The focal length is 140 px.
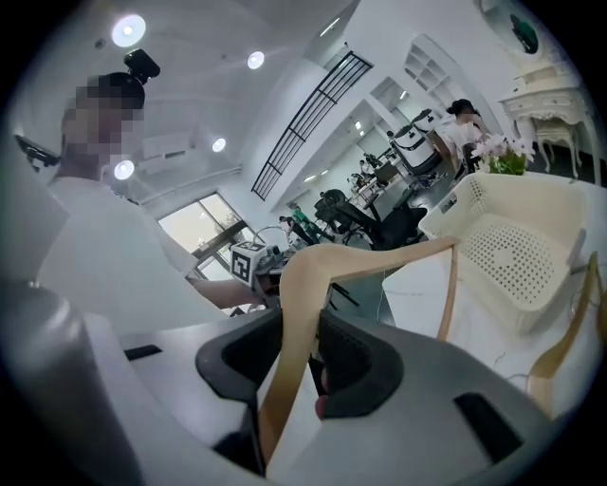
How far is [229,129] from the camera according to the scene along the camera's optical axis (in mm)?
3829

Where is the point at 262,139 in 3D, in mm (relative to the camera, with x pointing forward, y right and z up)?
(4521, -1481, 3749)

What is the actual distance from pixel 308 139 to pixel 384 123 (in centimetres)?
312.0

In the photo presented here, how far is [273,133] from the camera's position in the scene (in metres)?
4.277

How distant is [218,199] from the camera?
5248 mm

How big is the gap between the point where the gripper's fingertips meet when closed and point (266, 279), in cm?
17.1

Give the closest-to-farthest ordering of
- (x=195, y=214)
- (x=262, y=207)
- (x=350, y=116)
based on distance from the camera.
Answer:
(x=350, y=116), (x=195, y=214), (x=262, y=207)

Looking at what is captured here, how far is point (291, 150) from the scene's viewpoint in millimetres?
4407

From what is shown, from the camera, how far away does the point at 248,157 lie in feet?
16.800

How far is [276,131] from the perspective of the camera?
4.206 meters

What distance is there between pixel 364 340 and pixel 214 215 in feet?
19.898

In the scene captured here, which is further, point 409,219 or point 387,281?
point 409,219

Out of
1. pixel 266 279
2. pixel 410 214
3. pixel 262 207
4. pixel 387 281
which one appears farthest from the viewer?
pixel 262 207

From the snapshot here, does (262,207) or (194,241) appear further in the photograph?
(262,207)

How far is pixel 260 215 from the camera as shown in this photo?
568.6 centimetres

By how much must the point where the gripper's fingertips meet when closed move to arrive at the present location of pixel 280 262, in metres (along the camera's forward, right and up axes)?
(0.193, -0.040, 0.006)

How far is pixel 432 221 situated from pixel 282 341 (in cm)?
47.7

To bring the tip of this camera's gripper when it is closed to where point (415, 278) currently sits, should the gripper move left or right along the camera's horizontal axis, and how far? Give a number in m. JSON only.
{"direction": "right", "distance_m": 0.379}

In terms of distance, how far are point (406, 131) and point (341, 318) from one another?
3886 millimetres

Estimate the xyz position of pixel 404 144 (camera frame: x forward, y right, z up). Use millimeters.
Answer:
(2371, 2230, 2093)

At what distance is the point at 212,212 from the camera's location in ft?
16.339

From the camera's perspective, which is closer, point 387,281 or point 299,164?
point 387,281

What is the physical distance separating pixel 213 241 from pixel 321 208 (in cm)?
382.4

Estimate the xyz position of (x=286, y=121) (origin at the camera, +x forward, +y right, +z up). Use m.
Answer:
(3.914, -0.512, 3.928)

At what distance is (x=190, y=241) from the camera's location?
4047mm

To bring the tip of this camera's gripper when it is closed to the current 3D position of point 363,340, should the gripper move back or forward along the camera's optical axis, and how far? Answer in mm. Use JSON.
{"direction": "back", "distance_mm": 43}

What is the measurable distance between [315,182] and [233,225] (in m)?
3.860
